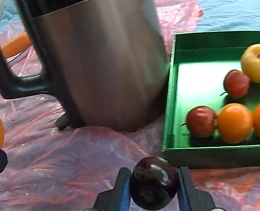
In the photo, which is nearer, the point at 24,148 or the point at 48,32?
the point at 48,32

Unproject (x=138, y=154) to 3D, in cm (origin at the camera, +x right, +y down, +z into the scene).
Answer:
(0.8, 4.7, 20.2)

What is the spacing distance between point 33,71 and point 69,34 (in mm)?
272

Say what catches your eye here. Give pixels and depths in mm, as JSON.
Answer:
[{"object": "kettle", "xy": [90, 38], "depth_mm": 177}, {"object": "pink plastic sheet", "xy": [76, 160], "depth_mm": 220}, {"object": "dark plum", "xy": [154, 187], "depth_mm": 100}]

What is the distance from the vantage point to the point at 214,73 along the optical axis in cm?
27.9

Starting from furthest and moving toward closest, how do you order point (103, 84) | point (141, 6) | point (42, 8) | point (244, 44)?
point (244, 44) → point (103, 84) → point (141, 6) → point (42, 8)

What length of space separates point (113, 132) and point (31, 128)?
14.1 centimetres

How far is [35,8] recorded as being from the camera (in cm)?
16.2

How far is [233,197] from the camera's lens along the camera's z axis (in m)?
0.139

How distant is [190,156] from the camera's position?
175 millimetres

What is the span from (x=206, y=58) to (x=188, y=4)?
10.23 inches

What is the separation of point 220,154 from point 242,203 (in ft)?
0.153

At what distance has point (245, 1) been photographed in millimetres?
472

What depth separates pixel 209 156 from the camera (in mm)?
170

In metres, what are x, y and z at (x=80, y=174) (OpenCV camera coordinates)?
(-0.052, 0.069, 0.206)

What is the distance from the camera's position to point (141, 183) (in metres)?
0.103

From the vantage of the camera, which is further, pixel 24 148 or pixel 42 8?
pixel 24 148

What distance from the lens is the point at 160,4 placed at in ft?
1.729
